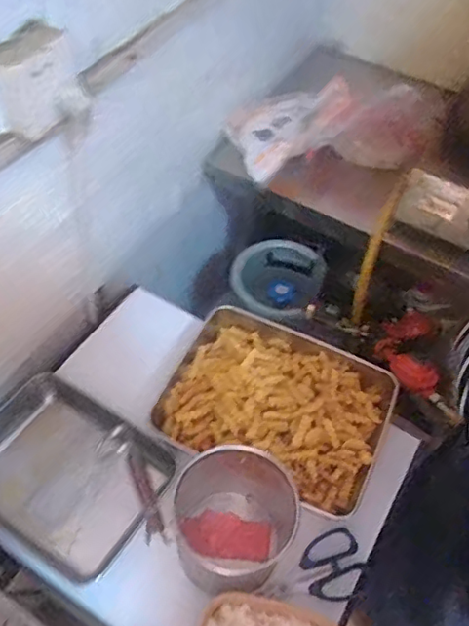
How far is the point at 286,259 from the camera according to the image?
1109 mm

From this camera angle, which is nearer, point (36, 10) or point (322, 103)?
point (36, 10)

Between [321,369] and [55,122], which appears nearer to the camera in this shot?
[55,122]

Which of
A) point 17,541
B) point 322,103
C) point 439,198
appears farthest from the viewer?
point 322,103

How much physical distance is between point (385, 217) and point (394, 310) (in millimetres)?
268

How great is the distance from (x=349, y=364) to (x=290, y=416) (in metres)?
0.121

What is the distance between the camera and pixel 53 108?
2.040ft

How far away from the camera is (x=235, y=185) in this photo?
1.097 m

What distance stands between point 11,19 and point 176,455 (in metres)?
0.537

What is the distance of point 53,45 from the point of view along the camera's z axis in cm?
58.4

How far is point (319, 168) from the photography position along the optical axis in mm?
1061

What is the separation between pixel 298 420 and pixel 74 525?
0.329 metres

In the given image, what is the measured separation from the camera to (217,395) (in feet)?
2.655

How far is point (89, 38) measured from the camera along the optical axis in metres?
0.682

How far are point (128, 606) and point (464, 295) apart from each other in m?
0.736

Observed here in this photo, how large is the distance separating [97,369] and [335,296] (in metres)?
0.510

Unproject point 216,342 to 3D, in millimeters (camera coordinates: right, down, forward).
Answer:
(-26, 45, 865)

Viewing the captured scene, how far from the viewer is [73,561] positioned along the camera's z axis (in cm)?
70.2

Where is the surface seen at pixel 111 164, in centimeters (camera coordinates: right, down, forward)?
(-17.5, -21.2, 82.9)

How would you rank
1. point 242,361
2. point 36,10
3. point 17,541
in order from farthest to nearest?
point 242,361 → point 17,541 → point 36,10

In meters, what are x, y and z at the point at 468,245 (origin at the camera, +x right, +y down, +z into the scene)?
(0.383, -0.111, 0.942)

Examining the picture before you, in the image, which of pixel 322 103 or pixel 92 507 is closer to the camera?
pixel 92 507

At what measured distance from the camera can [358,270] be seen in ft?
3.518
